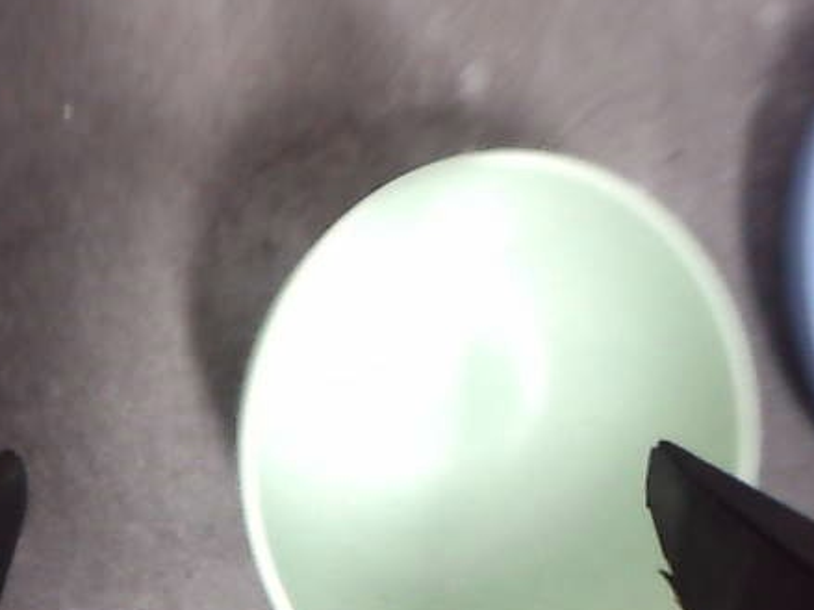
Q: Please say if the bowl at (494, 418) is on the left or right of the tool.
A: Relative to my fingers, the bowl is on my right.
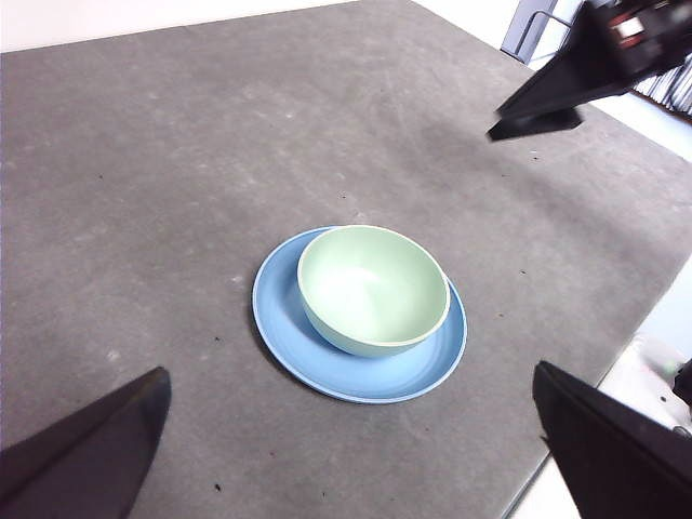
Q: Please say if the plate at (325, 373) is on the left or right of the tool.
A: Relative to my fingers, the plate at (325, 373) is on my left.
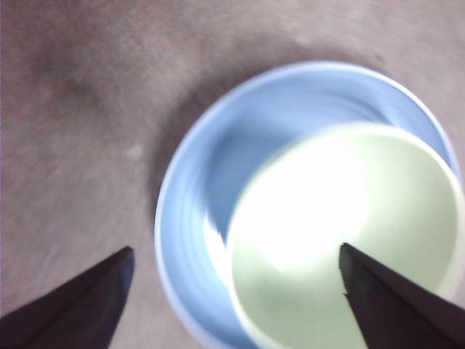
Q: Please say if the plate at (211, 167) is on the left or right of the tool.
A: Relative to my fingers, the plate at (211, 167) is on my left.
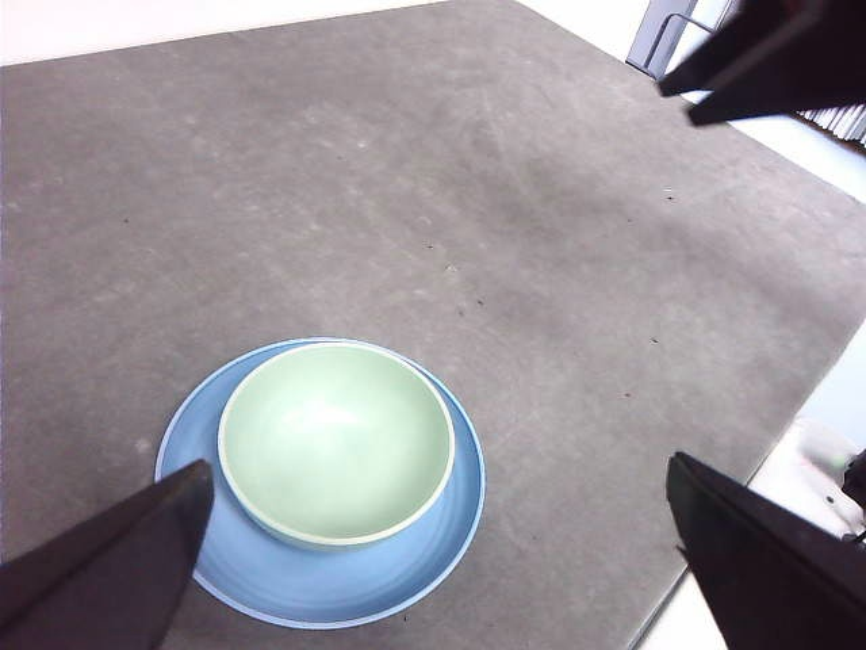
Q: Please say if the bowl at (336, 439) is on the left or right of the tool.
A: Relative to my fingers, the bowl is on my left.
